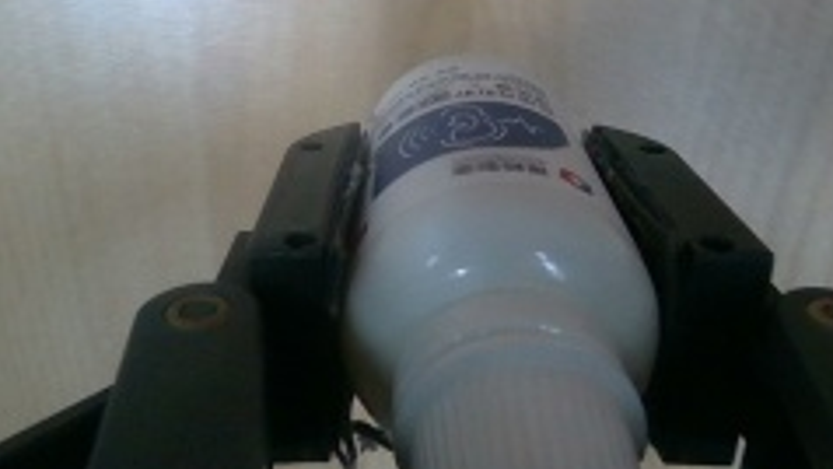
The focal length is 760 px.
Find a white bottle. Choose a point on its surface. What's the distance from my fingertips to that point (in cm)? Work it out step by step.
Where the fingertips would meet: pixel (458, 201), depth ≈ 11.2 cm
White bottle: pixel (498, 323), depth ≈ 6.5 cm
Ahead = object depth - fingertip depth = 6.5 - 11.2 = -4.7 cm
Right of the fingertips ≈ 0.0 cm
Down from the fingertips ≈ 0.8 cm
Total distance = √(ahead² + right² + down²) = √((-4.7)² + 0.0² + 0.8²) = 4.8 cm
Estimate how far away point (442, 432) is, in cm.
6.1
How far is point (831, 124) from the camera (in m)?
0.145
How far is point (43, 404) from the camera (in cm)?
17.0
